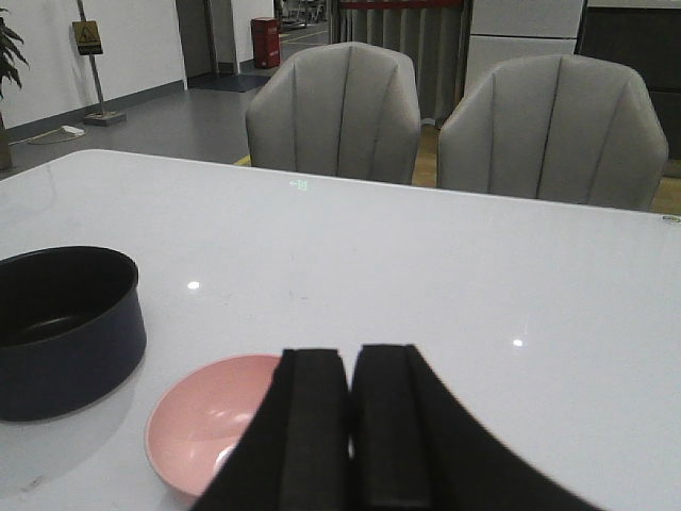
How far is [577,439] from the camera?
43.3 centimetres

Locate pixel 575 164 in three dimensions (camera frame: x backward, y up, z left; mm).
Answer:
(-1213, 181, -546)

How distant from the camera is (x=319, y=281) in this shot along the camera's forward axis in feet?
2.13

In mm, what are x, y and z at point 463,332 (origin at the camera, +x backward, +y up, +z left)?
(-558, -95, -134)

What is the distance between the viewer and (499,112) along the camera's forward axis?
124.5 centimetres

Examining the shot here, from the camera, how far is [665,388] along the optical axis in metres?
0.48

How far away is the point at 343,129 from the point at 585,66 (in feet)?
1.99

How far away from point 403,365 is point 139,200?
0.85 meters

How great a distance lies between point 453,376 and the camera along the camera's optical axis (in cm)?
49.9

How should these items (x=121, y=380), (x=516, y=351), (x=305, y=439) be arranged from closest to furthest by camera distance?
1. (x=305, y=439)
2. (x=121, y=380)
3. (x=516, y=351)

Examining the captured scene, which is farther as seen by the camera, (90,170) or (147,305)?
(90,170)

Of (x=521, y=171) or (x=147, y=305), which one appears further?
(x=521, y=171)

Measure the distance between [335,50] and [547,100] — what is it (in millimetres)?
560

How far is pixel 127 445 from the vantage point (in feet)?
1.41

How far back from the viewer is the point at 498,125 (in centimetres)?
125.0

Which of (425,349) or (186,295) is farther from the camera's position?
(186,295)

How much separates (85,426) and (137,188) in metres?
0.56

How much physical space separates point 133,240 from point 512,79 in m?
0.93

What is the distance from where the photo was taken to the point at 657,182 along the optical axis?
1076mm

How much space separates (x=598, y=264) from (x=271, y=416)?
688 millimetres

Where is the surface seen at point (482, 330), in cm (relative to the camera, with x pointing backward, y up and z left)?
(-56.2, -9.3, -15.5)

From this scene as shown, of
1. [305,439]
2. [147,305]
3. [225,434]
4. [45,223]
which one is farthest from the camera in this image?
[45,223]

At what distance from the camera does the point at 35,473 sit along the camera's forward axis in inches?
15.98
